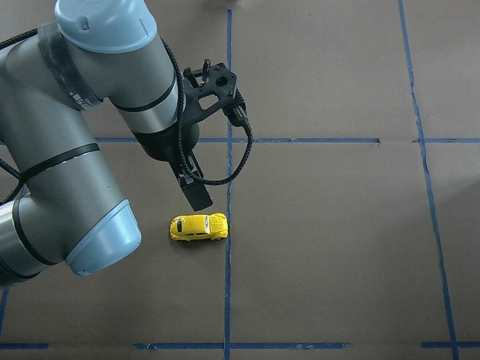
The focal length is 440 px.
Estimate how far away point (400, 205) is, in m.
0.853
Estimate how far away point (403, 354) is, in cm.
75.6
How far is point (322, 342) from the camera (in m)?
0.760
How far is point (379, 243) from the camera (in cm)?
82.3
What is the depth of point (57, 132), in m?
0.388
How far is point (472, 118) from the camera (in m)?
0.925
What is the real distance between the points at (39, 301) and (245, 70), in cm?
62.4
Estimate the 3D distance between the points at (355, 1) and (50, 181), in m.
0.897
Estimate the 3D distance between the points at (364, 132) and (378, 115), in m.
0.056
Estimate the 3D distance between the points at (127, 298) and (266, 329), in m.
0.255
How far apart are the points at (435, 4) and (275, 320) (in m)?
0.823
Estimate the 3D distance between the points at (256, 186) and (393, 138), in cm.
30.4
